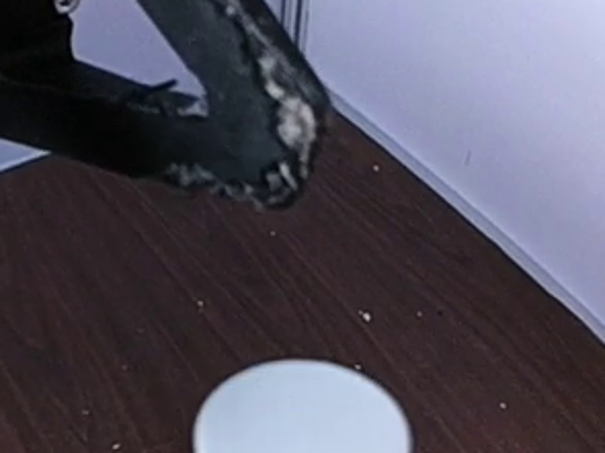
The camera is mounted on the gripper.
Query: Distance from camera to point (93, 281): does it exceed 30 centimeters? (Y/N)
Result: Y
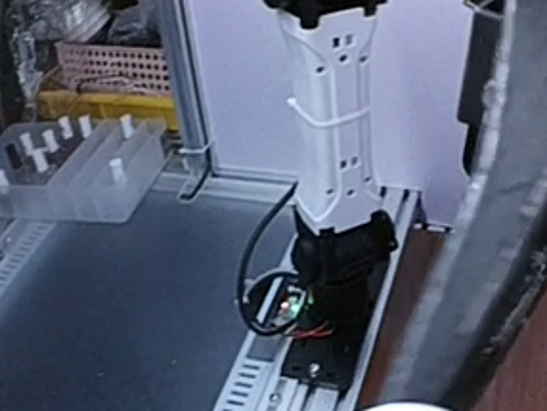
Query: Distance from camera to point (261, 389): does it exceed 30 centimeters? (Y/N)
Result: Y
